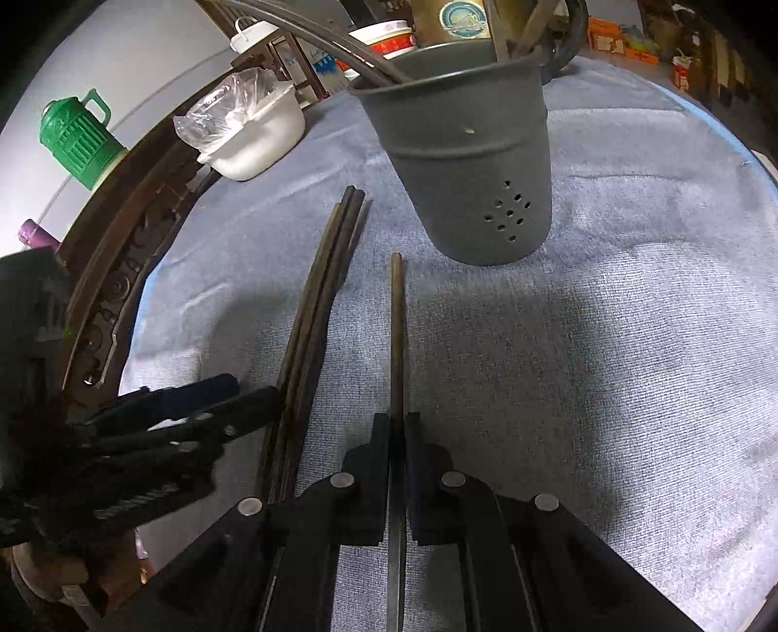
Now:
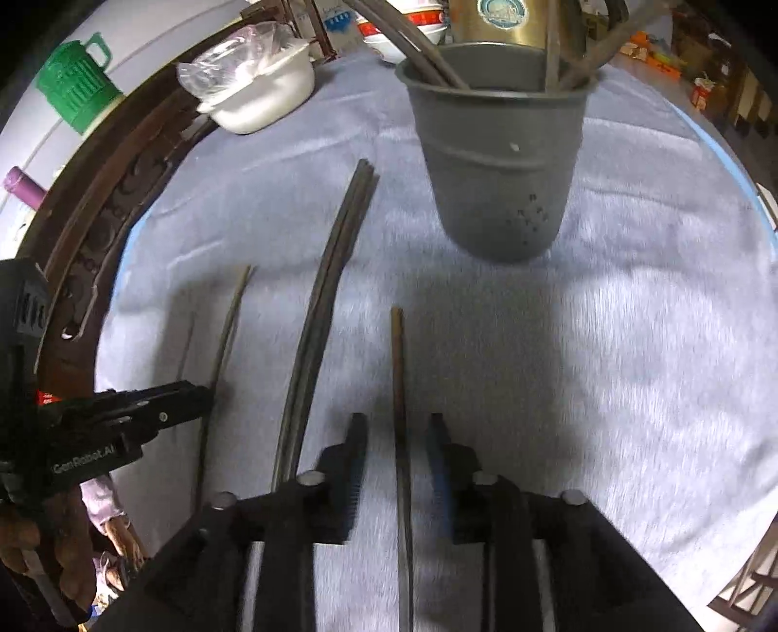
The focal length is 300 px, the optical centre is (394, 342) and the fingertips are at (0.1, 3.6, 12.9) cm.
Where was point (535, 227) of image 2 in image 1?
[519, 218]
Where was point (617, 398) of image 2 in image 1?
[641, 391]
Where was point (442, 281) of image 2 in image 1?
[432, 292]
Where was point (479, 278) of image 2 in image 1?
[470, 283]
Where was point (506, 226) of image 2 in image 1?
[488, 222]
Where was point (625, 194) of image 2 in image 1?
[617, 175]
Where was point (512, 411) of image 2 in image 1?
[520, 420]
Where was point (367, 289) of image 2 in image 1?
[359, 311]
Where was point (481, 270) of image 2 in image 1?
[472, 275]
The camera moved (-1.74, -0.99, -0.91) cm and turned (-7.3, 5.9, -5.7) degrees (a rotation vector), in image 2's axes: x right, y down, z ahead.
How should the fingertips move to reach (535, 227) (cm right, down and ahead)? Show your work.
Same point in image 1: (519, 218)
Lens distortion: large, but it mostly cancels out here
Corrected for the turn = (519, 218) rotated by (7.3, -5.9, 5.7) degrees = (504, 189)
Parallax in y = 189 - 227 = -38 px
Pixels from centre = 189 - 342 = -153 px
Depth = (focal length * move down - pixels from centre * move ahead) / parallax = (300 * (-0.99) - (-153) * (-0.91)) / (-38) = (-297 - 139.23) / (-38) = -436.23 / (-38) = 11.5 cm
Right of the camera ≈ 6.2 cm
Down from the camera ≈ -5.1 cm
From the fingertips = (right, down, depth) - fingertips = (6.2, -5.1, 11.5) - (0.1, 3.6, 12.9) = (6.1, -8.7, -1.4) cm
Would closing now pinch that exact spot? no
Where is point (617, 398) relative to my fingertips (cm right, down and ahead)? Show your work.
Same point in image 1: (641, 391)
Lens distortion: large, but it mostly cancels out here
Corrected for the turn = (641, 391) rotated by (7.3, -5.9, 5.7) degrees = (586, 371)
Parallax in x = 586 - 617 = -31 px
Pixels from centre = 586 - 394 = 192 px
Depth = (focal length * move right - pixels from centre * move ahead) / parallax = (300 * (-1.74) - 192 * (-0.91)) / (-31) = (-522 - (-174.72)) / (-31) = -347.28 / (-31) = 11.2 cm
Right of the camera ≈ 10.7 cm
Down from the camera ≈ 2.7 cm
From the fingertips = (right, down, depth) - fingertips = (10.7, 2.7, 11.2) - (0.1, 3.6, 12.9) = (10.6, -0.9, -1.7) cm
Would closing now pinch that exact spot? no
